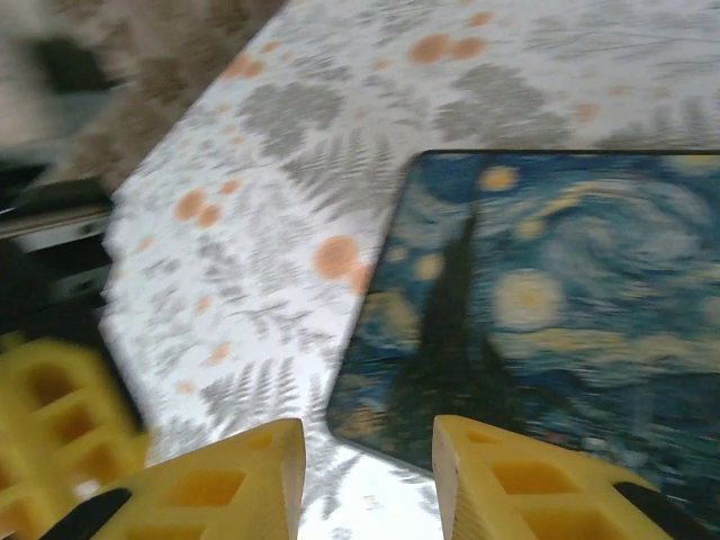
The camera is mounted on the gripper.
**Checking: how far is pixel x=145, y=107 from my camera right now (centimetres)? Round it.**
about 62cm

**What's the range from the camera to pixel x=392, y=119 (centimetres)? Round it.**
about 42cm

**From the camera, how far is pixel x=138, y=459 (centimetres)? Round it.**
about 11cm

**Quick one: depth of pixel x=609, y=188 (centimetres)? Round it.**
about 21cm

